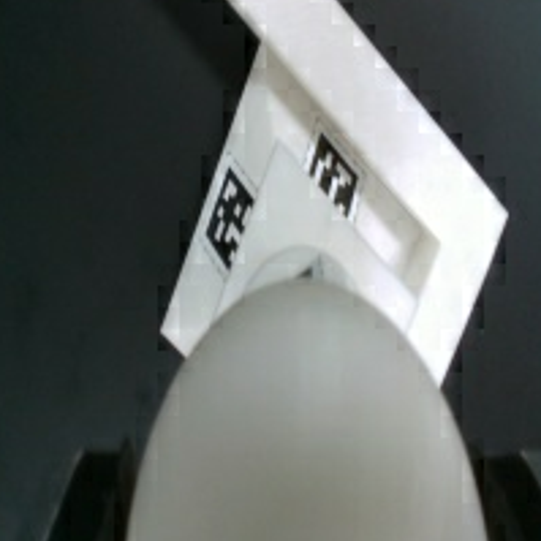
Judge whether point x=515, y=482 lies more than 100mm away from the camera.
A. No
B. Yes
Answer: A
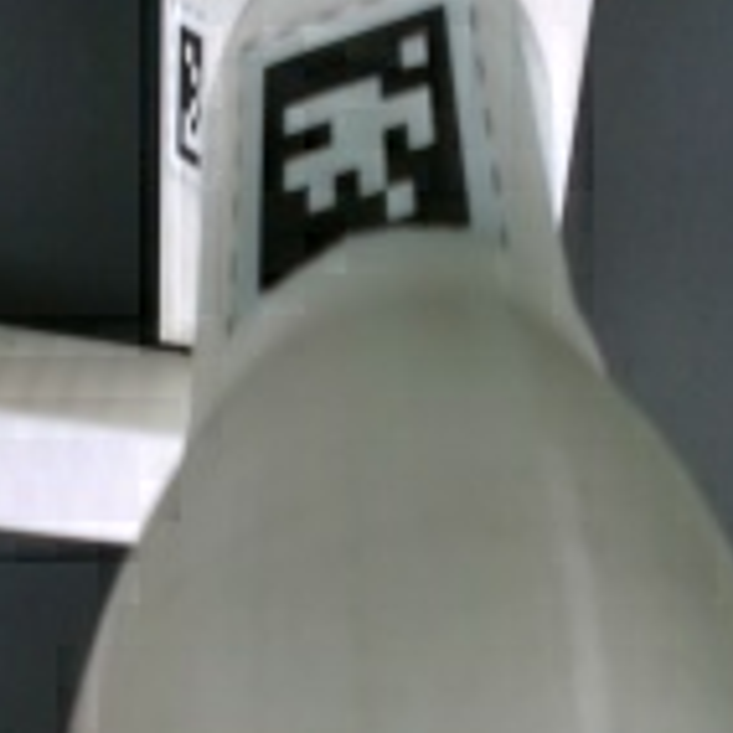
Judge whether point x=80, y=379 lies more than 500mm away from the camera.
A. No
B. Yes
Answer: A
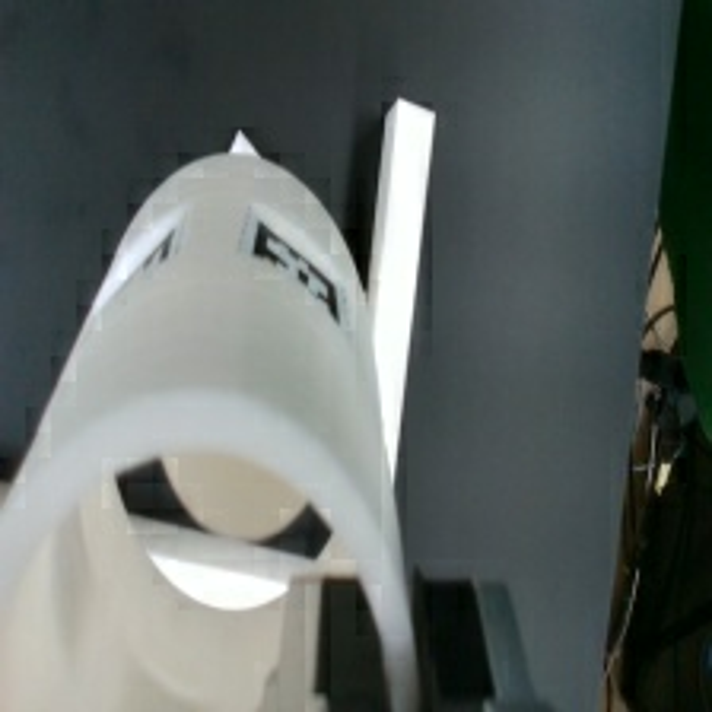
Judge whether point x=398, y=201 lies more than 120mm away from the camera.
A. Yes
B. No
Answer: A
